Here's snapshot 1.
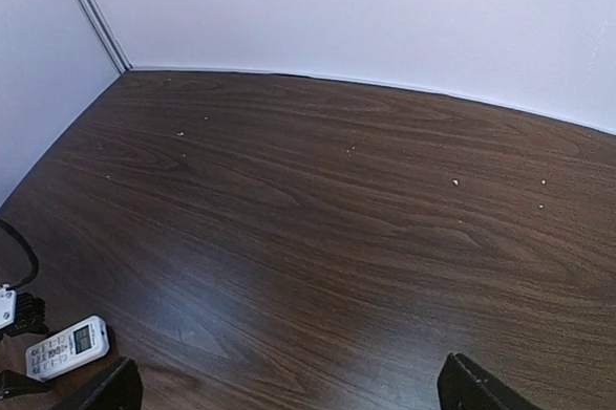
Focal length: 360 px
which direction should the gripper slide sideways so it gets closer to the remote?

Left.

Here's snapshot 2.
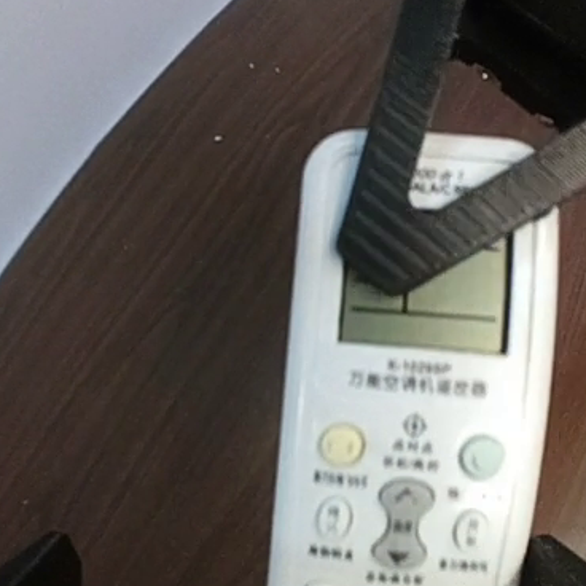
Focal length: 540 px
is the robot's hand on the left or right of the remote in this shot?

Left.

